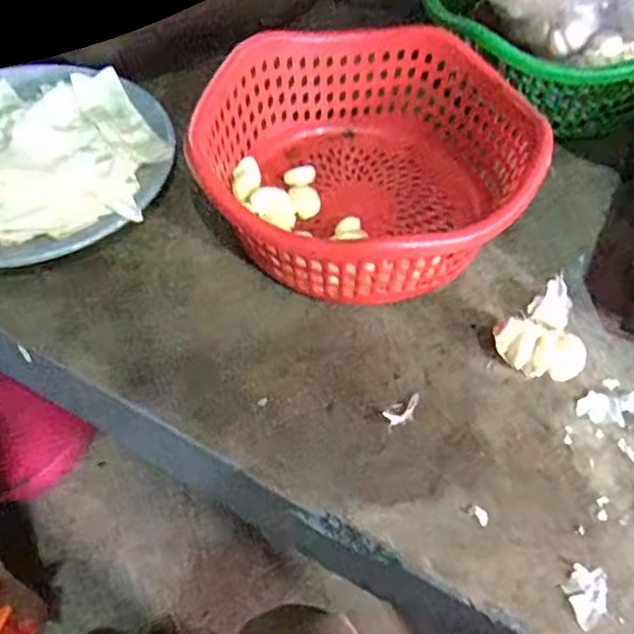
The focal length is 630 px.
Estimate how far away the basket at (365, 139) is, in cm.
44.0
